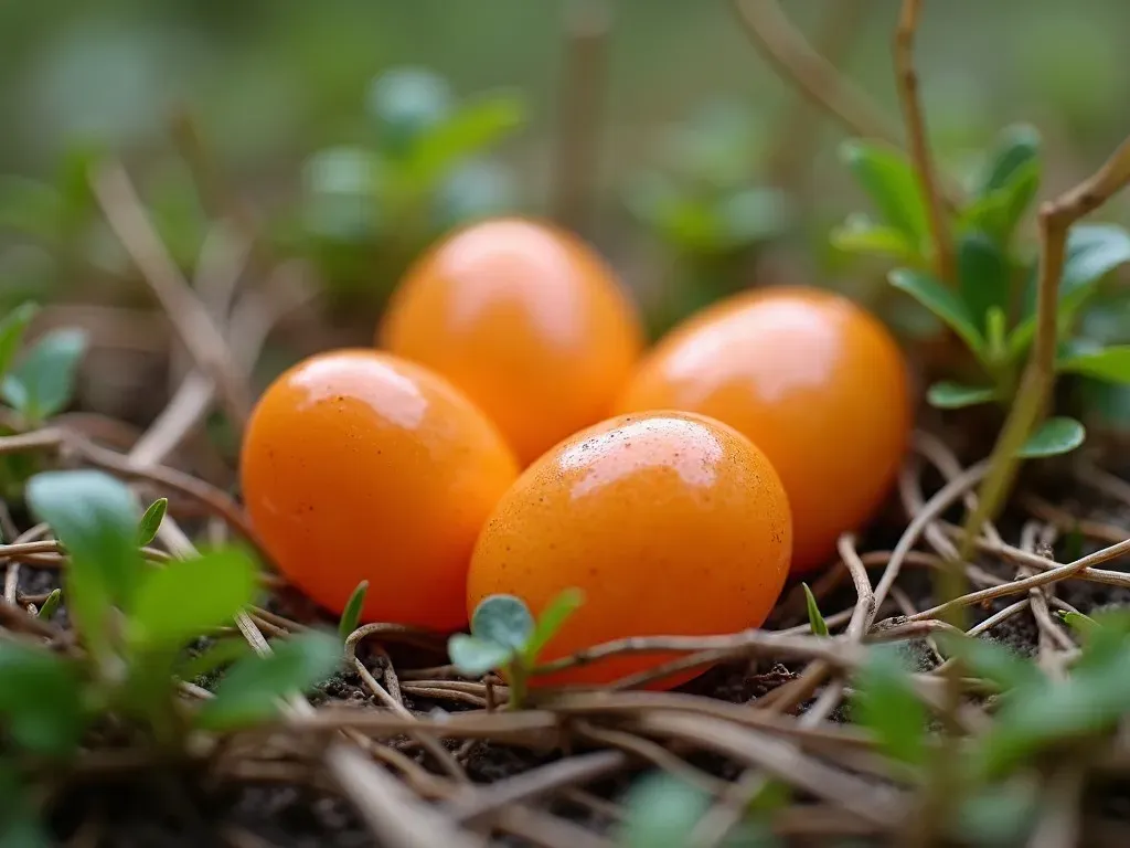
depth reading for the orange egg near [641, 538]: 12.6 centimetres
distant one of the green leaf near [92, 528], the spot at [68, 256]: The spot at [68, 256]
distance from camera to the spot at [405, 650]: 14.3 centimetres
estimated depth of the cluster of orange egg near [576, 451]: 13.2 centimetres
